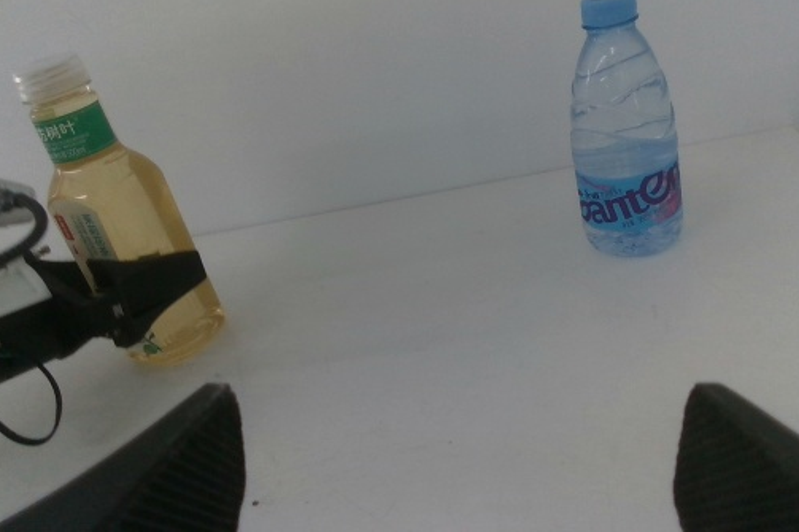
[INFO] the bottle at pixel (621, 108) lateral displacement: 11.2 cm to the right.
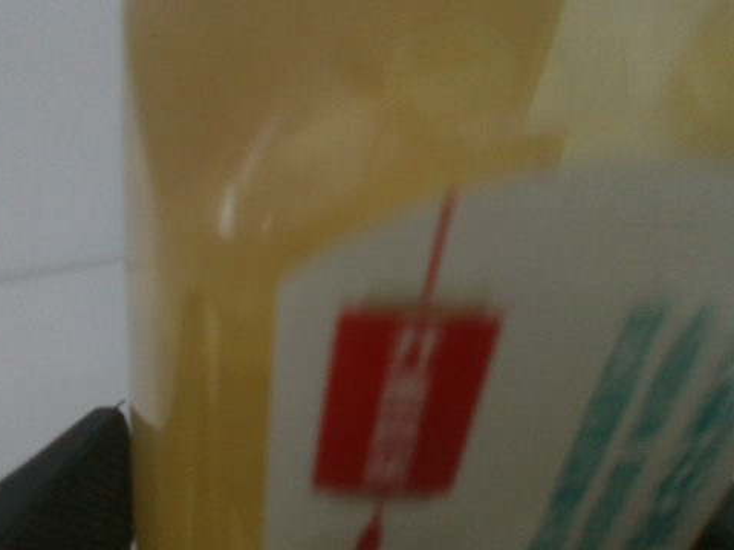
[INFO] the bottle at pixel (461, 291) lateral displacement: 4.5 cm to the right.
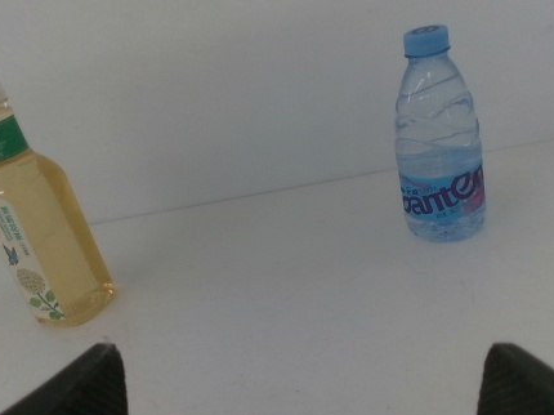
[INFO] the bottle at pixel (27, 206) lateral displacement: 19.1 cm to the left.
